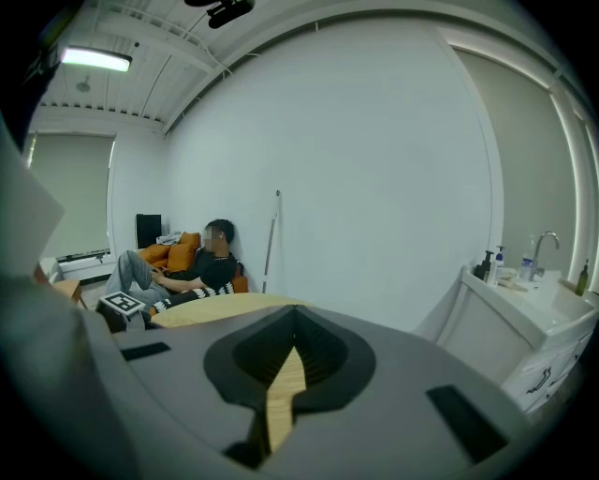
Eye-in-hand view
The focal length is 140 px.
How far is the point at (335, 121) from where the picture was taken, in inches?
Around 23.9 in.
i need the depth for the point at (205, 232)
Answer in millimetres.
Around 929 mm.
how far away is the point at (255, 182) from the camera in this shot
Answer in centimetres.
Around 87.7 cm.
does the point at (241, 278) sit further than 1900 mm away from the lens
No.
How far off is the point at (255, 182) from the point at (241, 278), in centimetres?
Around 69.0 cm.
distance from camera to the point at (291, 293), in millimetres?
Around 848 mm.
